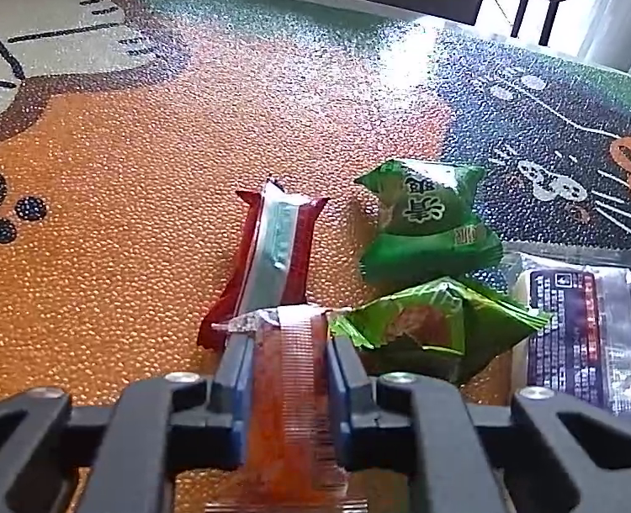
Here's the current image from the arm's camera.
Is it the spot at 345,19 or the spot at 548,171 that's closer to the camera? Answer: spot at 548,171
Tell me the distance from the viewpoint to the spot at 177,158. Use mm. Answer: 248
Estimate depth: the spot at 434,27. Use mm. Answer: 395
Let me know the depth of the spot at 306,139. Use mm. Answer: 276
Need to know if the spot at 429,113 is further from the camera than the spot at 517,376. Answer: Yes.
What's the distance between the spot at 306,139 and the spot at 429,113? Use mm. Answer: 77
